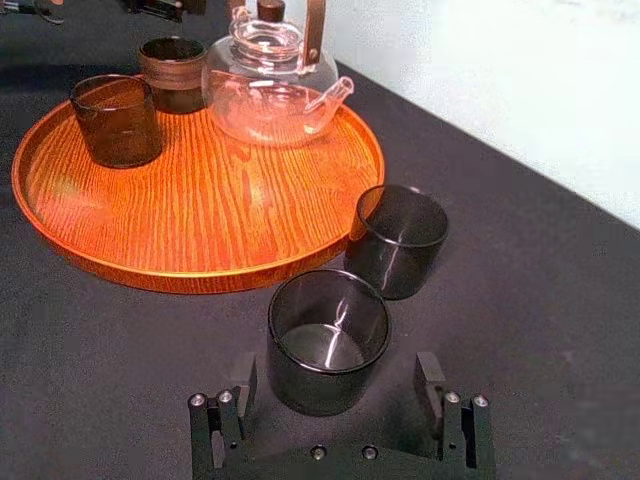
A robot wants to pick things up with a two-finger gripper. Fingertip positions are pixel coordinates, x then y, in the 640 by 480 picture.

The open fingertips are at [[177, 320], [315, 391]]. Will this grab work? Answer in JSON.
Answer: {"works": false, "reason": "finger_hits_object"}

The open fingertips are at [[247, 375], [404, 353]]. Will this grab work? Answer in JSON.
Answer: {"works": true}

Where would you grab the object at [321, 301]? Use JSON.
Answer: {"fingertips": [[251, 322], [399, 358]]}

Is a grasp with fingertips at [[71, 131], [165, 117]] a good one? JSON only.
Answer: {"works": true}

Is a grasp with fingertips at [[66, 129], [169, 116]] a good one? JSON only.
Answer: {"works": true}

